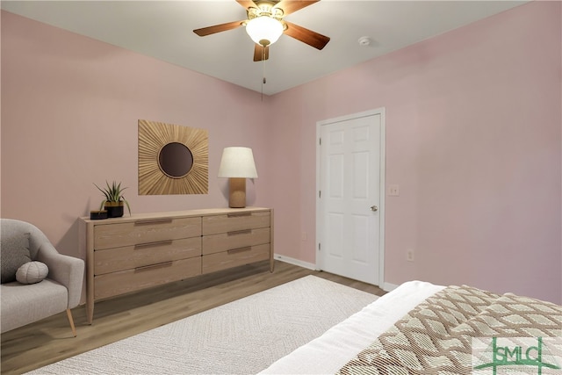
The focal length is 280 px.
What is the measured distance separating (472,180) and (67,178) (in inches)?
143

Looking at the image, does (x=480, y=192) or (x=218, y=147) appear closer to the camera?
(x=480, y=192)

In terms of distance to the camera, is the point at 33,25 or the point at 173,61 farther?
the point at 173,61

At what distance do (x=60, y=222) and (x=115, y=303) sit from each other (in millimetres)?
894

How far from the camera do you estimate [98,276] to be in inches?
90.3

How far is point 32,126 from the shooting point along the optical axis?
7.87 ft

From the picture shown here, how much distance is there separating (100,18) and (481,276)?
390 centimetres

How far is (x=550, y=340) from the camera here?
823mm

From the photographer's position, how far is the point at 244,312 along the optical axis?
8.05ft

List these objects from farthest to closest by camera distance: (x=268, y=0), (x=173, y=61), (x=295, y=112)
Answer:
(x=295, y=112) > (x=173, y=61) > (x=268, y=0)

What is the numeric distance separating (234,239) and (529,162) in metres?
2.78

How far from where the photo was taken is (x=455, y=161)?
8.41ft

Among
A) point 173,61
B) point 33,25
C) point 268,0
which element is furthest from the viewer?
point 173,61

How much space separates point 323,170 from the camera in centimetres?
367

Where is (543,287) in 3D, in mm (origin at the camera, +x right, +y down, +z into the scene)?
(1971, 753, 2115)

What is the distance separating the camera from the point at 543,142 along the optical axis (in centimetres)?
212

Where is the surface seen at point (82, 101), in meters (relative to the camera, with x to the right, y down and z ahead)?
(-1.87, -0.81, 2.65)

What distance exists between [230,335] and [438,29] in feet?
10.3

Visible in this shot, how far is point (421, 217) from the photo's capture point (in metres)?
2.78

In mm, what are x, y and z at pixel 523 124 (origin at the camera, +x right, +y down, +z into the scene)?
(1901, -495, 2203)

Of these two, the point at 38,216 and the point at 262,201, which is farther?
the point at 262,201

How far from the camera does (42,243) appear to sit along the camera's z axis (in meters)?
2.19

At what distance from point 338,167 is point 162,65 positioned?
235cm
